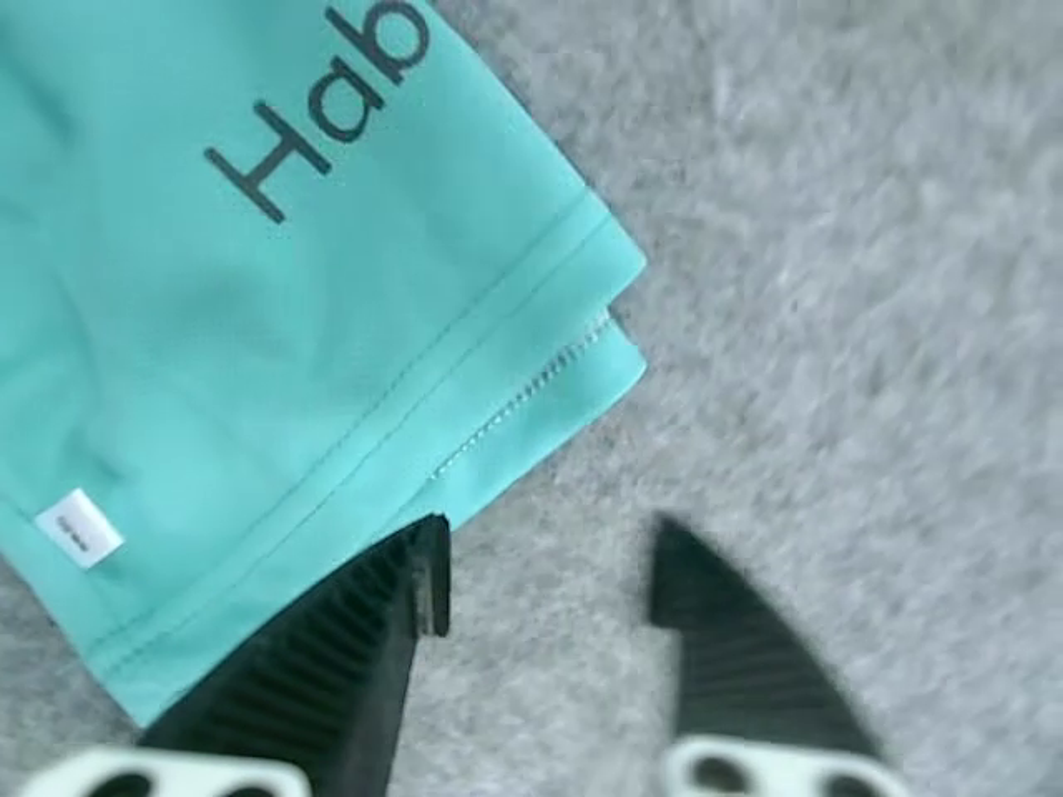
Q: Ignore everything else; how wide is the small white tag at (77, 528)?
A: 1.6 centimetres
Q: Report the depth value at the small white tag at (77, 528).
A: 16.5 centimetres
